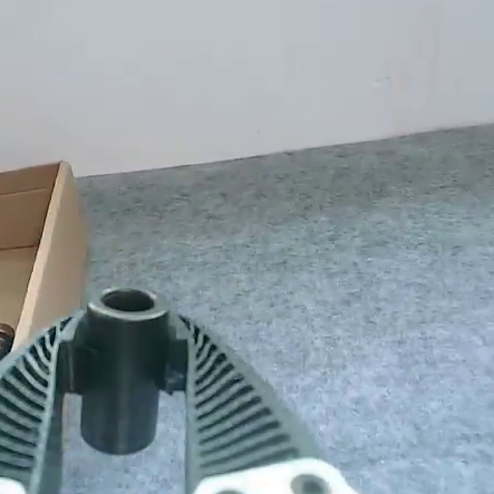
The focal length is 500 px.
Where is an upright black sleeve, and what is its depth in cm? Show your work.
Location: (124, 405)
Edges: (119, 454), (126, 289)
Size in pixels = sqrt((126 - 119)^2 + (454 - 289)^2) = 165 px
Actual size ≈ 4.2 cm
Depth = focal length * actual size / size in pixels = 500 * 4.2 / 165 = 12.7 cm
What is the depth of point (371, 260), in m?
0.332
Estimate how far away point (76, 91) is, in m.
0.429
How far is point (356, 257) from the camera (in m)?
0.337
